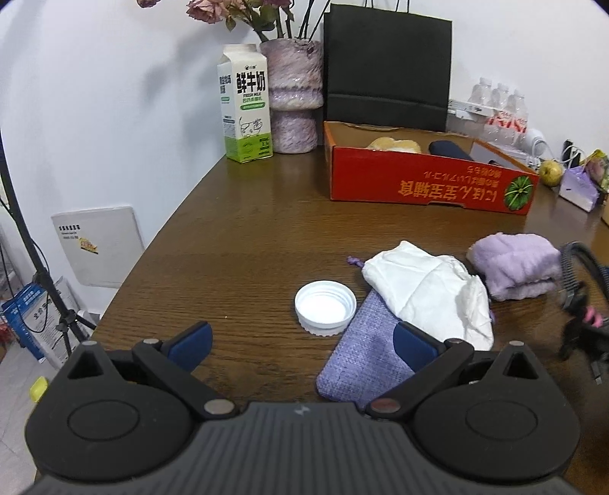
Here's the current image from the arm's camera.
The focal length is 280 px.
1. Estimate the camera's range to the counter near (247, 228). (in cm) Leave out the unit.
30.6
2. The counter near (247, 228) is how far from the wall near (113, 95)? (in cm) Leave out the unit.
65.4
3. For this image, determine the depth of the white cap near (326, 307). (in cm) Leave out the unit.
19.1
